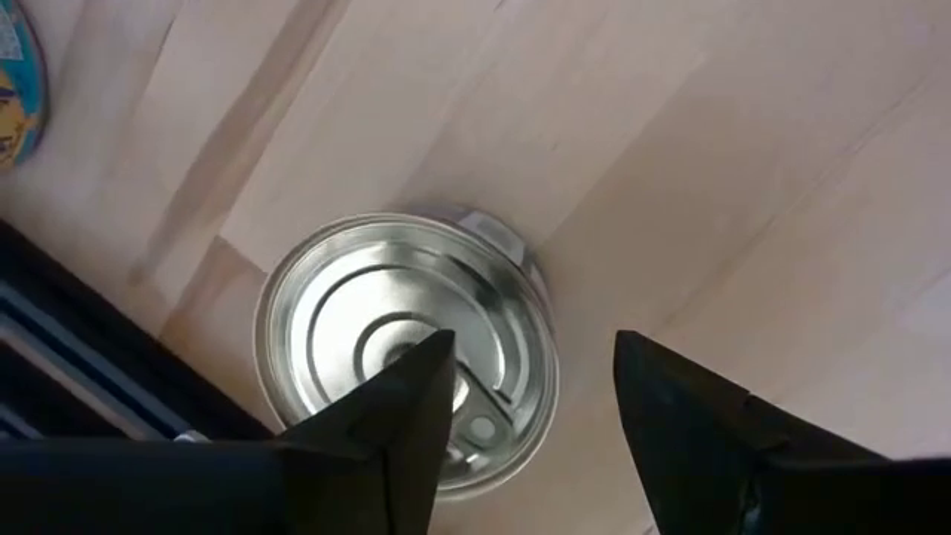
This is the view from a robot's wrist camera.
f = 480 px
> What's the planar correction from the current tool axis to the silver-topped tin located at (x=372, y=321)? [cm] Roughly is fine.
left 4 cm / up 0 cm
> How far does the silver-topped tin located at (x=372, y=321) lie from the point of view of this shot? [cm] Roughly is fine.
12 cm
